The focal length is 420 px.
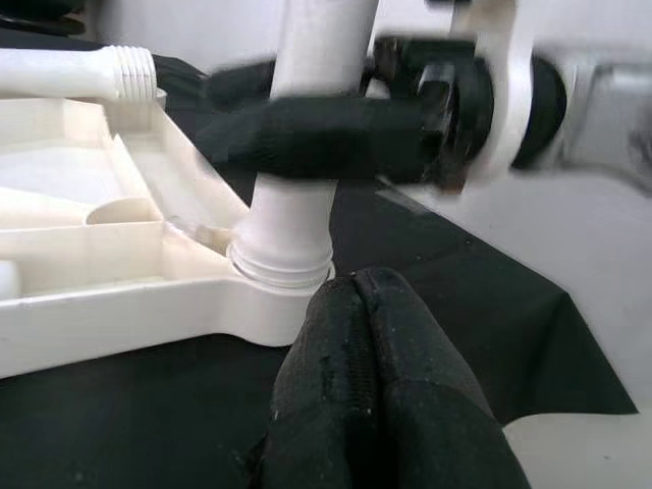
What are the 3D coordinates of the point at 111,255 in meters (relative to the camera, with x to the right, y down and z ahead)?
(-0.106, 0.005, 0.201)

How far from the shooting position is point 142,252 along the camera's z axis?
208 mm

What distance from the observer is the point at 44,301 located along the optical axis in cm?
15.2

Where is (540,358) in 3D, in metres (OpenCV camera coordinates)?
(0.181, 0.097, 0.353)

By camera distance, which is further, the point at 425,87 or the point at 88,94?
the point at 88,94

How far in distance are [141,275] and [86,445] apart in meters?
0.085

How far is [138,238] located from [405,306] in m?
0.169

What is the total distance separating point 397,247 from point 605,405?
21.7cm

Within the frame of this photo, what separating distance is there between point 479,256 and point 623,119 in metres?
0.248

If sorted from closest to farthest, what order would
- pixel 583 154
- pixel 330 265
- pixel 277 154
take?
1. pixel 277 154
2. pixel 583 154
3. pixel 330 265

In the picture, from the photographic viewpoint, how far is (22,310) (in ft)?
0.487

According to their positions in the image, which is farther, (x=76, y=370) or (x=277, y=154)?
(x=76, y=370)

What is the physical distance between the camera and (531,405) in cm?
36.9

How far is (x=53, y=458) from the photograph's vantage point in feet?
0.484

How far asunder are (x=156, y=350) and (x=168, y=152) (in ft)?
0.755

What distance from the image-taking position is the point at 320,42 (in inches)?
5.86

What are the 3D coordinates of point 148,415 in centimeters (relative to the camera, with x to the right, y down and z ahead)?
(-7.4, 6.9, 16.8)

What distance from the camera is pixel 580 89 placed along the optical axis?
0.503 feet

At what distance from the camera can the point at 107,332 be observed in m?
0.175

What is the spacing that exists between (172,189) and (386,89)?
0.731 ft

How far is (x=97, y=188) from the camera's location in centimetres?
29.8

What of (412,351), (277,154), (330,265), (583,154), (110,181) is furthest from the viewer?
(110,181)
